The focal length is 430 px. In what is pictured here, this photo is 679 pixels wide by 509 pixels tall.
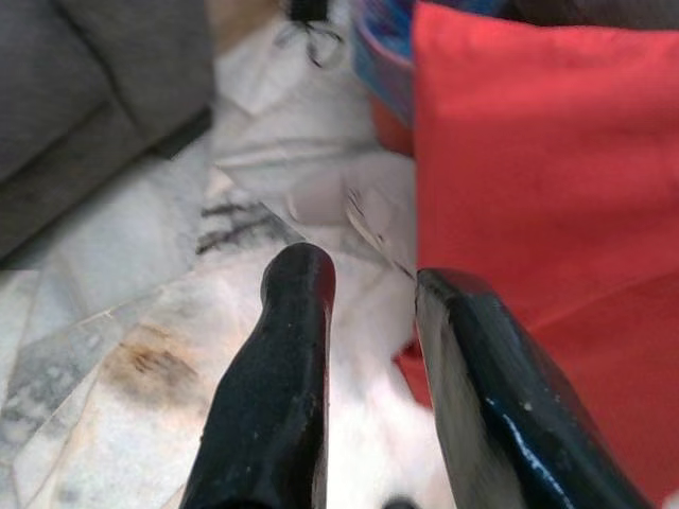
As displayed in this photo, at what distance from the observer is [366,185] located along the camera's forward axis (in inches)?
26.19

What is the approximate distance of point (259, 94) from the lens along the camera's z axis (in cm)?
92.2

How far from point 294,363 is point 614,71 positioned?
0.995 ft

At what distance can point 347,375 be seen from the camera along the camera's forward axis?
2.286 ft

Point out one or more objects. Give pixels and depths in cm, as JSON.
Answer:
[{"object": "pillow", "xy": [529, 191], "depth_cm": 31.1}]

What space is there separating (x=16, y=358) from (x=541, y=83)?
2.796ft

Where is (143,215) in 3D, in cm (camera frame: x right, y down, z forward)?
(-37.6, -7.2, 81.6)

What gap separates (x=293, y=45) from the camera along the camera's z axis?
3.203 feet

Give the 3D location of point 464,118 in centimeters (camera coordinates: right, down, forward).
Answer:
(9.1, -10.2, 32.3)

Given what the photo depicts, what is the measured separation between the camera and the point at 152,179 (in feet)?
2.778

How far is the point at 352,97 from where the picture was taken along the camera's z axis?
3.023 ft

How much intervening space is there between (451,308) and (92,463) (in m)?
0.770

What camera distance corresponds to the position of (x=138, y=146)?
0.761 meters

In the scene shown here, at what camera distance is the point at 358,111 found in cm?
90.7

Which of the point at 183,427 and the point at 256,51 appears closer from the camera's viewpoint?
the point at 183,427

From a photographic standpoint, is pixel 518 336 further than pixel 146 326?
No

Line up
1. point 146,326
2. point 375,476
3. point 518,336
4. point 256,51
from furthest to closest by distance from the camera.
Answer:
point 256,51
point 146,326
point 375,476
point 518,336

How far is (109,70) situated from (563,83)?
61.7 centimetres
